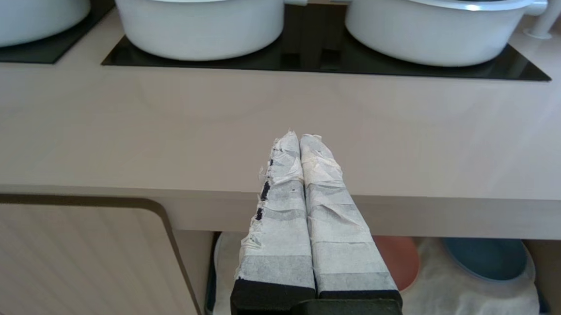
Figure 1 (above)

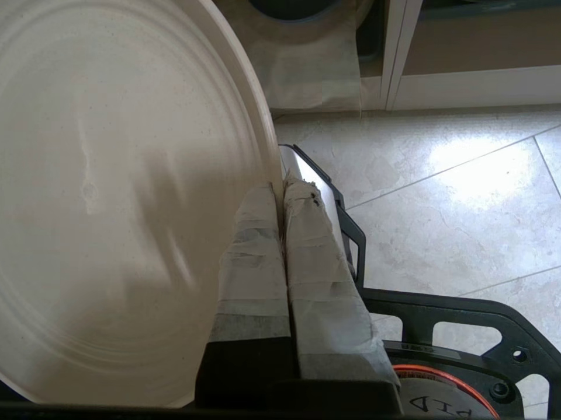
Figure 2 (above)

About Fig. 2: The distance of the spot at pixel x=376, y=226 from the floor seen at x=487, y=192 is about 11 in.
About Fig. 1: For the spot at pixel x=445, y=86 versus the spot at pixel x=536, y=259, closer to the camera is the spot at pixel x=445, y=86.
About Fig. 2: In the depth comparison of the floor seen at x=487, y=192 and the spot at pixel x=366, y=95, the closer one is the spot at pixel x=366, y=95.
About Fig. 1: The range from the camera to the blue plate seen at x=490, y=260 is 30 in.
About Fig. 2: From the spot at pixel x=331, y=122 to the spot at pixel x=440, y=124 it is 11 in.
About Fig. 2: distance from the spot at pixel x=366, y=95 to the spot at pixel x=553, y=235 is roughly 24 in
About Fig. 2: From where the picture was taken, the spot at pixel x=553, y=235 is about 39 in away.
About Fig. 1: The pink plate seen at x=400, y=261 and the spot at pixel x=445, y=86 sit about 17 in from each other.
